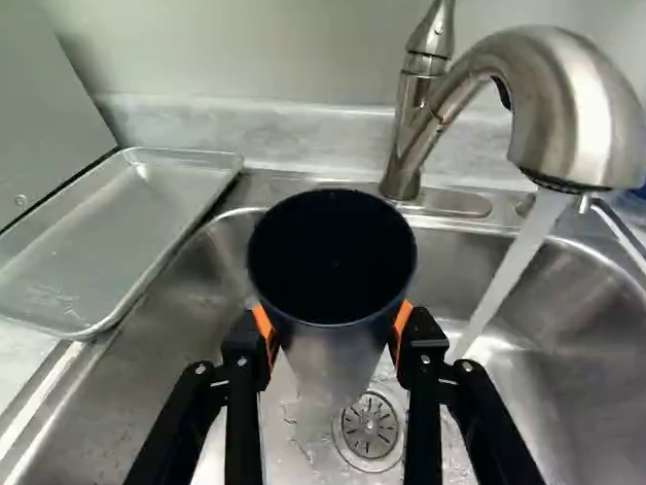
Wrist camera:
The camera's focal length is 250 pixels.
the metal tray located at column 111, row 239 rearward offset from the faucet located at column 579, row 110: 0.228 m
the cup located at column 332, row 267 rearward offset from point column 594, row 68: 0.085 m
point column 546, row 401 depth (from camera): 0.319 m
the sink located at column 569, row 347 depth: 0.306 m
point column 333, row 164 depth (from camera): 0.424 m
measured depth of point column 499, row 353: 0.379 m
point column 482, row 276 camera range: 0.348 m
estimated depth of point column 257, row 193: 0.390 m
